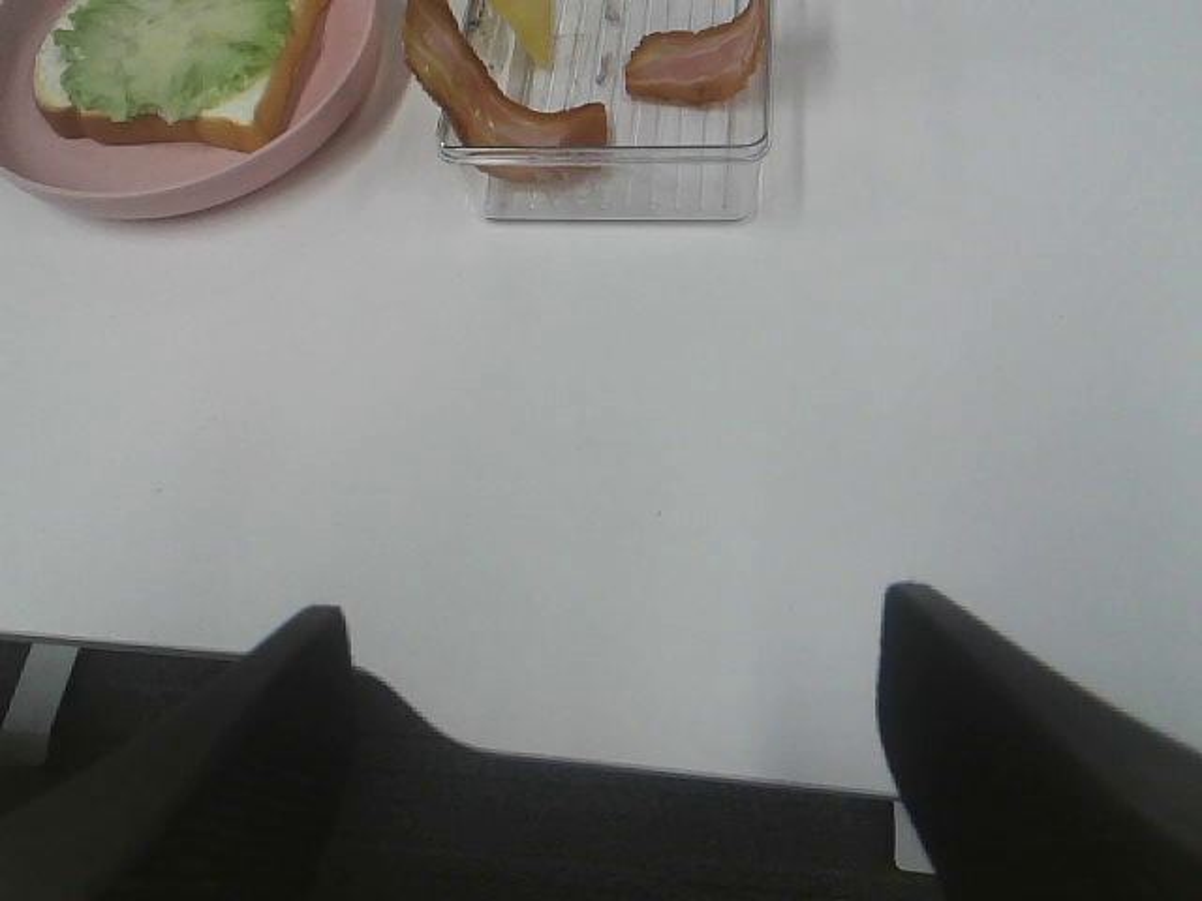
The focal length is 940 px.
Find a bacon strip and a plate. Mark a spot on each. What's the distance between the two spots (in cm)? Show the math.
Bacon strip: at (678, 66), depth ~ 42.5 cm
Plate: at (98, 179), depth ~ 44.3 cm
Offset across the image ~ 27.4 cm
Depth offset = 44.3 - 42.5 = 1.8 cm
Distance = sqrt(offset across the image**2 + depth offset**2) = sqrt(27.4**2 + 1.8**2) = 27.5 cm
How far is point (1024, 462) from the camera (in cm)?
33.8
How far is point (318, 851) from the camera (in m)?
0.103
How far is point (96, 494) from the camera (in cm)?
37.7
